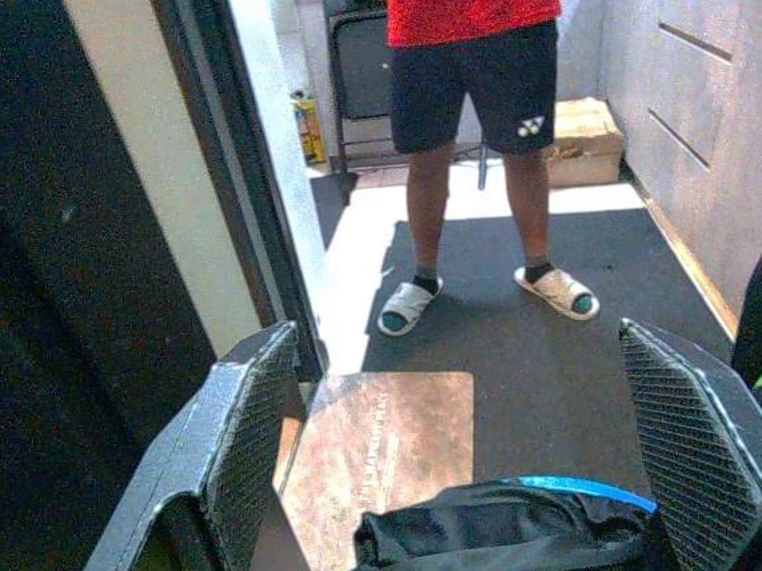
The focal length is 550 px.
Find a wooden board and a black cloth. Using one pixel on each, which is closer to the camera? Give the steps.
Wooden board: pixel (387, 436), depth ≈ 115.4 cm
Black cloth: pixel (485, 534), depth ≈ 37.7 cm
Compare the depths: 37.7 < 115.4
Closer: black cloth
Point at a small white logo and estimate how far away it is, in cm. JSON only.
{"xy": [530, 127], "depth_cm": 118.9}
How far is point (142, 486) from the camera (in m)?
0.070
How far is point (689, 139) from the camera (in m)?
1.425
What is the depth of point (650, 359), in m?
0.101
